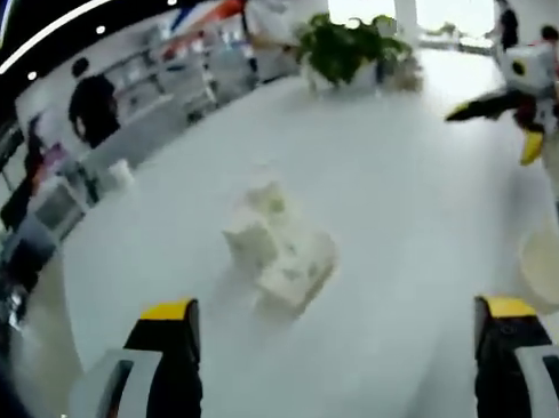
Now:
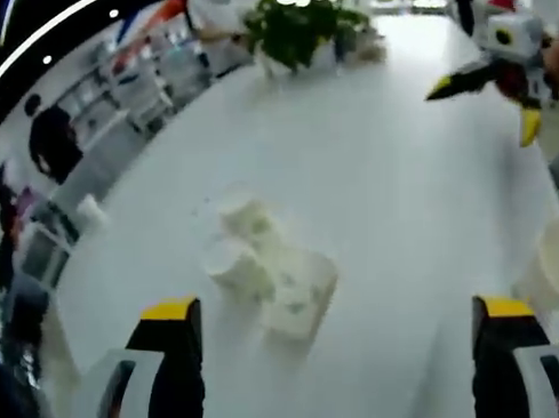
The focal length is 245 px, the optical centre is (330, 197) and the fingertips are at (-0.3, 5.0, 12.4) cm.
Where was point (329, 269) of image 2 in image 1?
[330, 250]
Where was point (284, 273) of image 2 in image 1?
[288, 242]
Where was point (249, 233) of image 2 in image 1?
[266, 209]
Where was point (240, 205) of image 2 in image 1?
[264, 185]
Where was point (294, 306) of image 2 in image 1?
[291, 273]
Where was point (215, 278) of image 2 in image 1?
[228, 237]
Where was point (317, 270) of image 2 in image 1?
[318, 248]
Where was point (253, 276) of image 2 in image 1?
[261, 244]
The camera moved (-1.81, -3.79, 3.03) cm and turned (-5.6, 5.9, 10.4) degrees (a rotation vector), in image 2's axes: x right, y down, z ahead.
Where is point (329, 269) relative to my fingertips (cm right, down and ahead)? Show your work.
Match in image 1: (330, 250)
Lens distortion: small
Without the rotation = (330, 250) rotated by (5.6, -5.9, -10.4) degrees = (312, 227)
Shift in y = 227 - 269 = -42 px
Pixels from centre = 227 - 197 = 30 px
Depth = (focal length * move down - pixels from centre * move ahead) / shift = (245 * (-3.79) - 30 * 3.03) / (-42) = (-928.55 - 90.9) / (-42) = -1019.45 / (-42) = 24.3 cm
Right of the camera: about -0.1 cm
Down from the camera: about 7.4 cm
Offset = (right, down, depth) - fingertips = (-0.1, 7.4, 24.3) - (-0.3, 5.0, 12.4) = (0.2, 2.4, 11.9) cm
Between the fingers? no
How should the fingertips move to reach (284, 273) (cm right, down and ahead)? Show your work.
Match in image 1: (288, 242)
Lens distortion: small
Without the rotation = (288, 242) rotated by (5.6, -5.9, -10.4) degrees = (269, 228)
Shift in y = 228 - 273 = -45 px
Pixels from centre = 228 - 197 = 31 px
Depth = (focal length * move down - pixels from centre * move ahead) / shift = (245 * (-3.79) - 31 * 3.03) / (-45) = (-928.55 - 93.93) / (-45) = -1022.48 / (-45) = 22.7 cm
Right of the camera: about -4.5 cm
Down from the camera: about 7.4 cm
Offset = (right, down, depth) - fingertips = (-4.5, 7.4, 22.7) - (-0.3, 5.0, 12.4) = (-4.2, 2.4, 10.3) cm
Between the fingers? no
